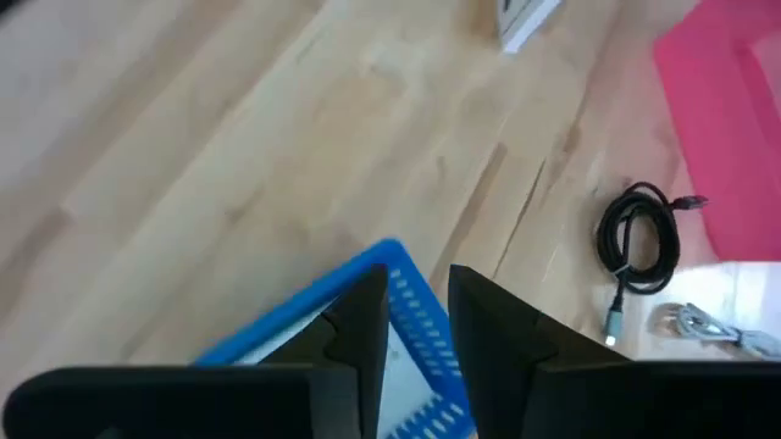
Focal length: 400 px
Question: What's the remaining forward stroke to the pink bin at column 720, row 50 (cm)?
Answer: 28.5 cm

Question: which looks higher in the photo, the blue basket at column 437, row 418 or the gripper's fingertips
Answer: the gripper's fingertips

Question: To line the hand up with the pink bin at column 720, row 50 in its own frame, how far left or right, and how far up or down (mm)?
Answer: right: 286 mm and up: 70 mm

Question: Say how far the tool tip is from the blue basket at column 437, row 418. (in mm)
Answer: 161 mm

